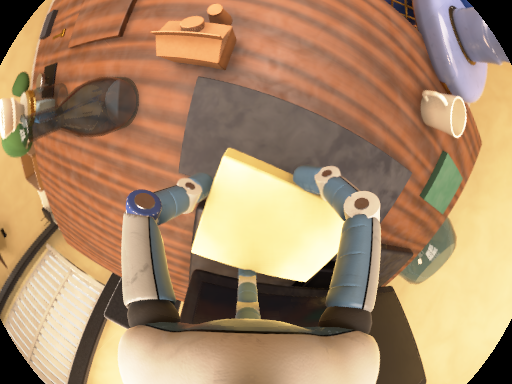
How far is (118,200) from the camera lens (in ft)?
1.185

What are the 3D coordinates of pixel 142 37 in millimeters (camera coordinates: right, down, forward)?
(-215, -292, 178)

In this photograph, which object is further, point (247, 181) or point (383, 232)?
point (383, 232)

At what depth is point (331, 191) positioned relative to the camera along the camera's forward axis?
8.6 centimetres

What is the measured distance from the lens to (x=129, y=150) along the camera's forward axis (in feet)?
0.969

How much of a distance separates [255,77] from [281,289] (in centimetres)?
44.4

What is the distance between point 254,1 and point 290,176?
31.2 centimetres

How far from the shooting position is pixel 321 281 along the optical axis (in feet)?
1.269

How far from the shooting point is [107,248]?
480mm

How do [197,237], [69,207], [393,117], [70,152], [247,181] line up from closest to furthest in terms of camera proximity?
[247,181]
[197,237]
[393,117]
[70,152]
[69,207]

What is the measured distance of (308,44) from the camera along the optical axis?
203 mm

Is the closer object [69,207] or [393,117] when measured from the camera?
[393,117]

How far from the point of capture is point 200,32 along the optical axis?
130 mm

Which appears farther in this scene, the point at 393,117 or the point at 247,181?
the point at 393,117

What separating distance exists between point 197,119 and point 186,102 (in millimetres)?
44

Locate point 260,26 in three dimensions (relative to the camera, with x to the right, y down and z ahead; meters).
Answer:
(0.007, -0.271, 0.189)

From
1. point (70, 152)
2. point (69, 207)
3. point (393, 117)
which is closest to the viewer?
point (393, 117)

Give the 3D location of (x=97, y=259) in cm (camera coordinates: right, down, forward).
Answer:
(-78.1, 33.2, 54.3)

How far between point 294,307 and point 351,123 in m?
0.406

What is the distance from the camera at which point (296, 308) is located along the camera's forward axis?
32.4cm

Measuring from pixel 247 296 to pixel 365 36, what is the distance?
433 millimetres

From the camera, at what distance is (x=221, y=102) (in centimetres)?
24.3

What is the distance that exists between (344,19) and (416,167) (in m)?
0.382
